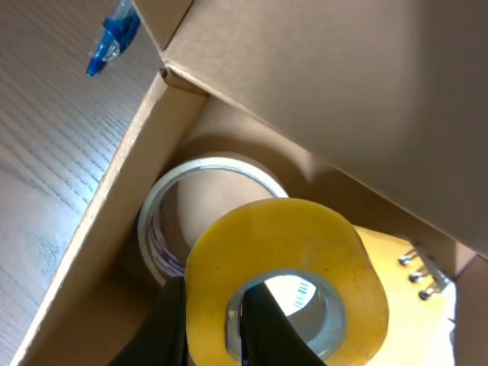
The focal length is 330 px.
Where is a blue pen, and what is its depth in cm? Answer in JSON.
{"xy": [121, 24], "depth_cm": 18.5}
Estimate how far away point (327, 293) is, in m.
0.087
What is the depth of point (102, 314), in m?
0.187
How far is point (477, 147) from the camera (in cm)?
9.7
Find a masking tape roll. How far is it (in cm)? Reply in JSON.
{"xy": [282, 234], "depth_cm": 8.3}
